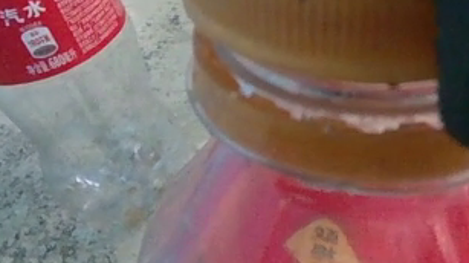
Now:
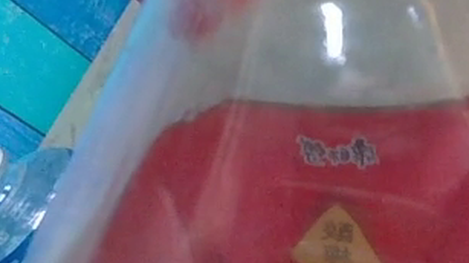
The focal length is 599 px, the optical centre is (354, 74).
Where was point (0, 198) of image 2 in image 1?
out of view
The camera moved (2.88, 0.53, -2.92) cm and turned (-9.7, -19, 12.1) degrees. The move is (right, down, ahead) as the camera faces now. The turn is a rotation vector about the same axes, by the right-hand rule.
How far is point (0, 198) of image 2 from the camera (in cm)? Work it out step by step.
Same point in image 1: out of view, so can't triangulate
Depth by eye ≈ 23.9 cm
